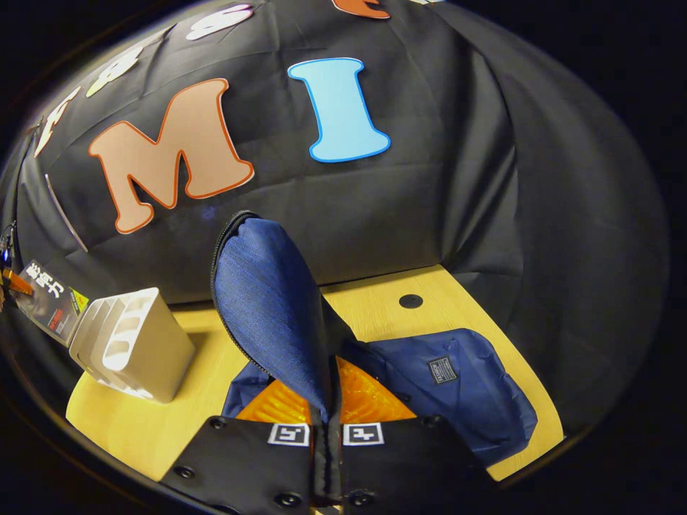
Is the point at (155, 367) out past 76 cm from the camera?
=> No.
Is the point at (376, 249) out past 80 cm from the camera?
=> No.
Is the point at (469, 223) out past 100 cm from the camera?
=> No.
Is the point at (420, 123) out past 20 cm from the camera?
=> Yes.
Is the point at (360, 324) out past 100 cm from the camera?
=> No.
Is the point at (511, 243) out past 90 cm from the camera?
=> No.
